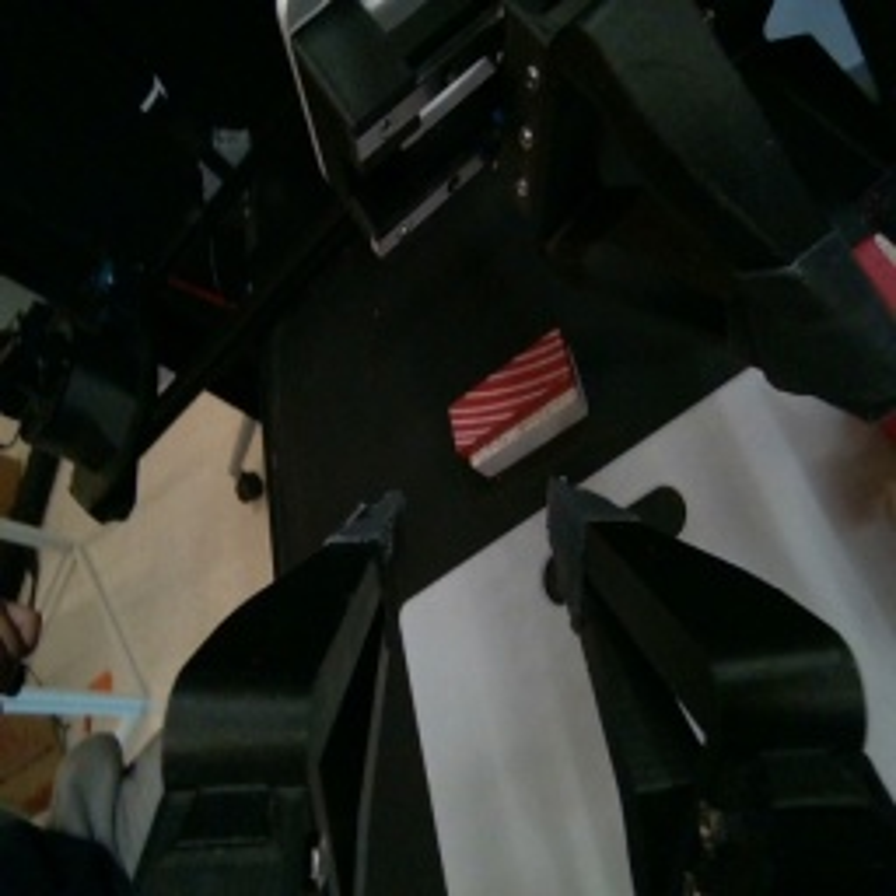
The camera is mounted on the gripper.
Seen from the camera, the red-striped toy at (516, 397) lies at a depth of 0.31 metres.
